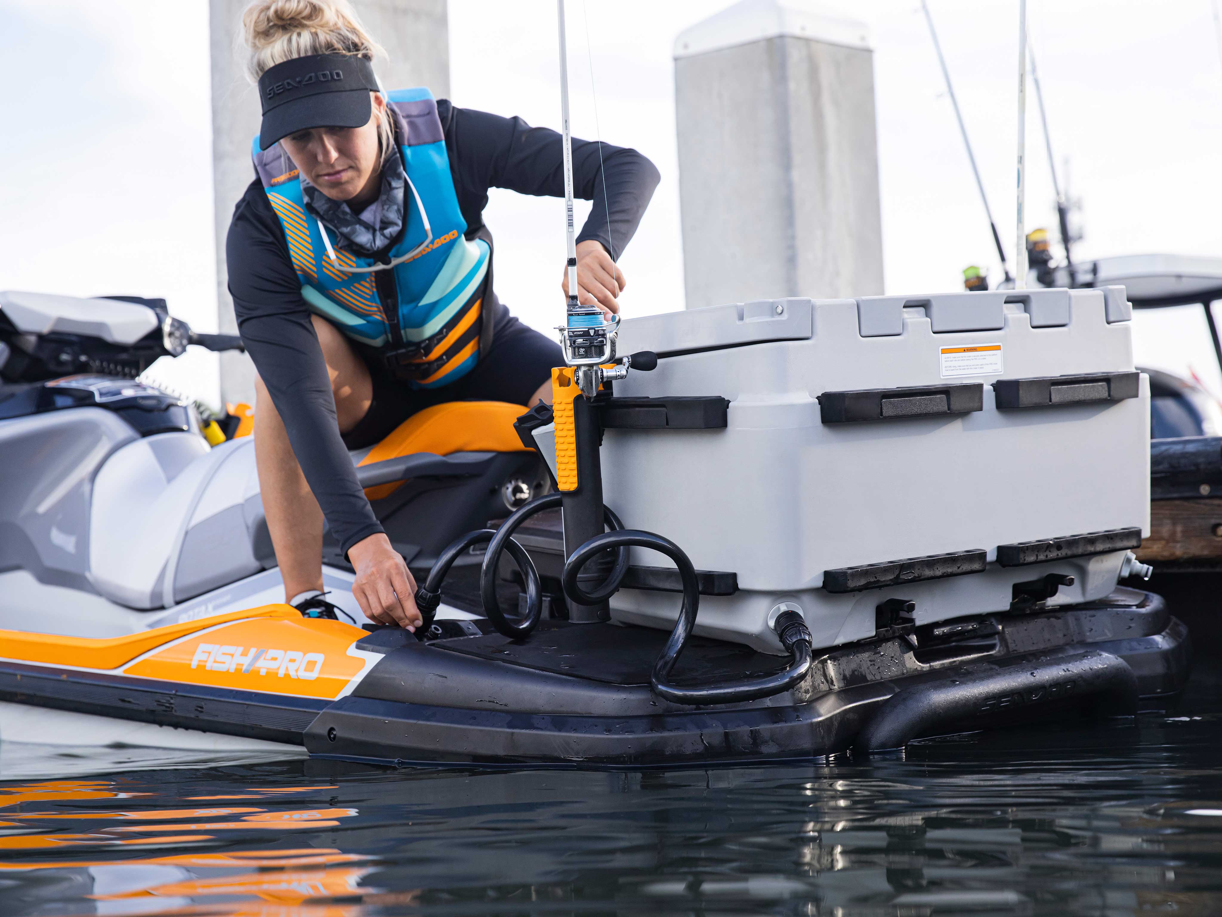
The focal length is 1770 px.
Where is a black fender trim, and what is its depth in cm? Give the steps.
Pixel: (1001, 693)
Edges: (862, 730), (1130, 669)
Apparent span = sqrt((1130 - 862)**2 + (730 - 669)**2) = 275 px
Actual span ~ 37.6 cm
Distance from the camera = focal length * actual span / apparent span = 1770 * 37.6 / 275 = 242.0 cm
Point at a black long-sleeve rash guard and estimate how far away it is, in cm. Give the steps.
Pixel: (291, 315)
Edges: (269, 392), (577, 139)
Apparent span = sqrt((577 - 269)**2 + (392 - 139)**2) = 399 px
Actual span ~ 61.8 cm
Distance from the camera = focal length * actual span / apparent span = 1770 * 61.8 / 399 = 274.2 cm
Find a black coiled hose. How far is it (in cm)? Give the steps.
Pixel: (606, 589)
Edges: (445, 549), (808, 667)
Apparent span = sqrt((808 - 445)**2 + (667 - 549)**2) = 382 px
Actual span ~ 51.1 cm
Distance from the camera = focal length * actual span / apparent span = 1770 * 51.1 / 382 = 236.8 cm
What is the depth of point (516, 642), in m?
2.547
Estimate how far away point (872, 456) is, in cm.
232.5
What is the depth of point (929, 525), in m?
2.372
